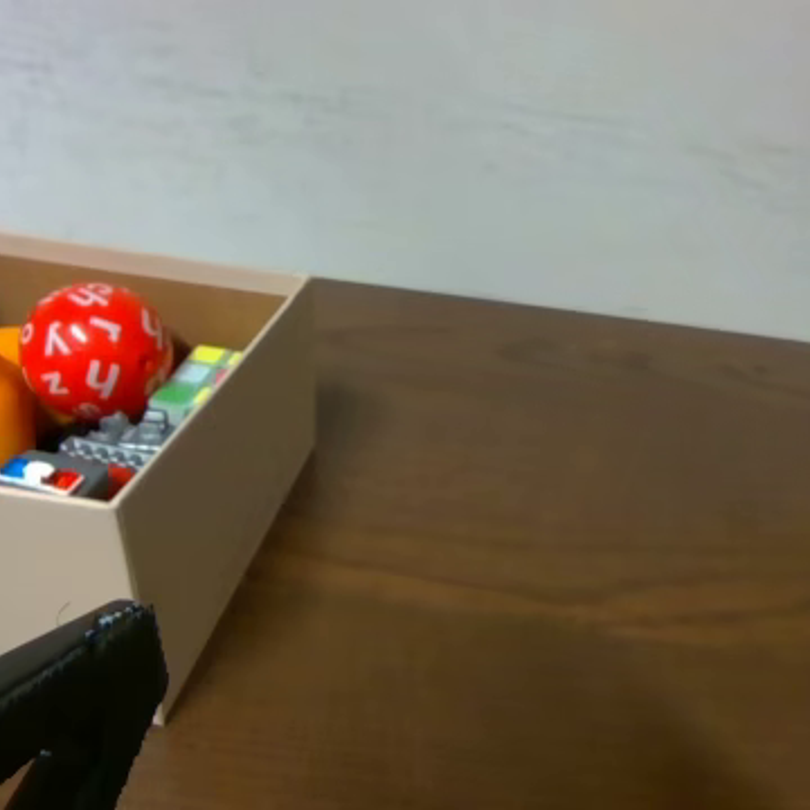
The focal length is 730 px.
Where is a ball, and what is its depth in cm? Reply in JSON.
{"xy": [95, 347], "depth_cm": 31.3}
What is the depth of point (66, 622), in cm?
23.4
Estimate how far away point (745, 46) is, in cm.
51.0
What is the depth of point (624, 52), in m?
0.516
